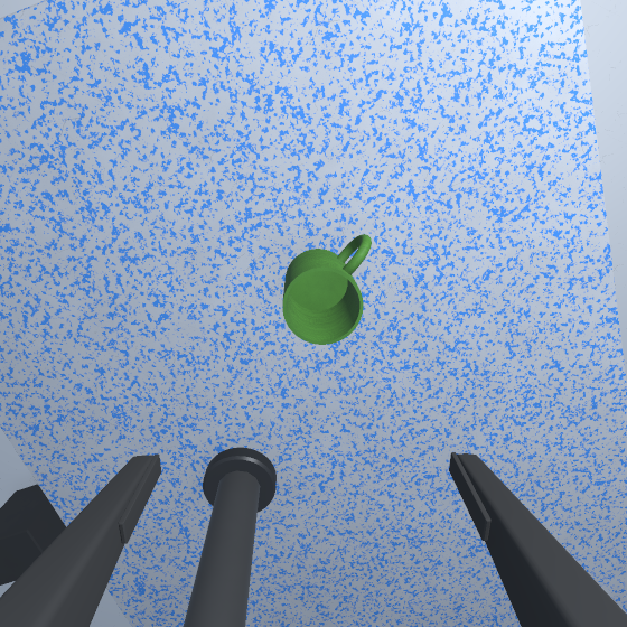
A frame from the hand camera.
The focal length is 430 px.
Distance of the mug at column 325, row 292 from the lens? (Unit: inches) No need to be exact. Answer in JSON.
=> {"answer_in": 19}
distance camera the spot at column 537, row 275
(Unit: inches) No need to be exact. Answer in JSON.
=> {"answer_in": 19}
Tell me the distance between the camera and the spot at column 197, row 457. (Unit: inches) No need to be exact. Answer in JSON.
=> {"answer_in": 21}
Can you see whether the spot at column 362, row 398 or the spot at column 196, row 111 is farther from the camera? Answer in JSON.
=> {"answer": "spot at column 362, row 398"}
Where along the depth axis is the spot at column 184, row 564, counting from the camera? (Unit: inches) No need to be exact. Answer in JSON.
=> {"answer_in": 23}
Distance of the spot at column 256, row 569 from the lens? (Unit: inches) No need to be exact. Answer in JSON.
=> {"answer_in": 24}
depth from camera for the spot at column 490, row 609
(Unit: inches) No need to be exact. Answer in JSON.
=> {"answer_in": 25}
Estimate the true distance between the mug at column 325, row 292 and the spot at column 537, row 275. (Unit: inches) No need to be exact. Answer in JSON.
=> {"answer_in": 9}
